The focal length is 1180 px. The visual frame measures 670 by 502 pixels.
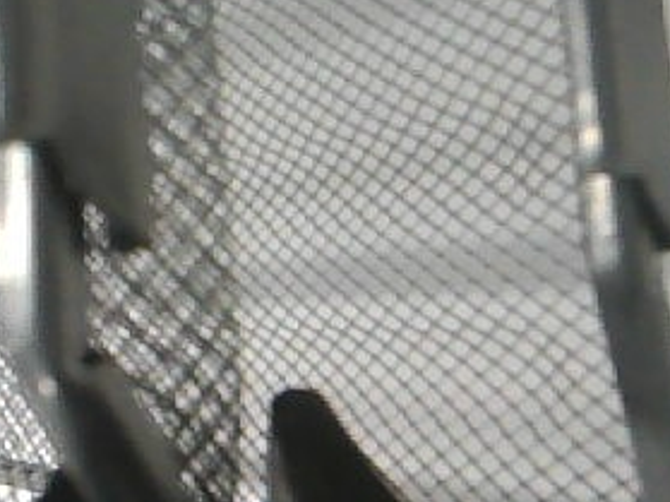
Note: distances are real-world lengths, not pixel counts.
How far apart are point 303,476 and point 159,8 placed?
39 mm

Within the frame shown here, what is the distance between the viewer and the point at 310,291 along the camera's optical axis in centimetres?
26.1

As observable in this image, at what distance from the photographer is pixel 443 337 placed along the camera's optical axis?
0.234 metres

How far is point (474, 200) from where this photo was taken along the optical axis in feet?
0.723

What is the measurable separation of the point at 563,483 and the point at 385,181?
6.4 centimetres

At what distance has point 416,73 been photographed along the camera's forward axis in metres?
0.226

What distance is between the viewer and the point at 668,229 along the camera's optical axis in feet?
0.368

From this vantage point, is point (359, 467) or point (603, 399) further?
point (603, 399)

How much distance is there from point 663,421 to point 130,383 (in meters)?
0.068

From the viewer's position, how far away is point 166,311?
0.092 m

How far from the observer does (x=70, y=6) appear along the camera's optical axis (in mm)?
68

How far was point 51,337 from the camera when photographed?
6.9 centimetres

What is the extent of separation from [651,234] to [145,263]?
0.161ft

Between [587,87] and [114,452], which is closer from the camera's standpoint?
[114,452]

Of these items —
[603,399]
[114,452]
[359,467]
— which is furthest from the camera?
[603,399]

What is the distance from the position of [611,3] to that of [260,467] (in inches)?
2.35

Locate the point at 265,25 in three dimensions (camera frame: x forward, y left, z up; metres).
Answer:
(0.257, 0.015, 0.050)

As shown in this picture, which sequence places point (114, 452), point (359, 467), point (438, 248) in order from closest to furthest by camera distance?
1. point (114, 452)
2. point (359, 467)
3. point (438, 248)

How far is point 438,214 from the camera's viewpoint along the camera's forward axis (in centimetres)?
22.8

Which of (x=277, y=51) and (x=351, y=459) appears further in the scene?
(x=277, y=51)

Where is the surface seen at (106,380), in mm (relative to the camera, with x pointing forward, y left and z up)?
(72, 14, -8)

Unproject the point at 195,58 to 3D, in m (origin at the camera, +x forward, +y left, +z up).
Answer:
(0.094, 0.011, 0.016)
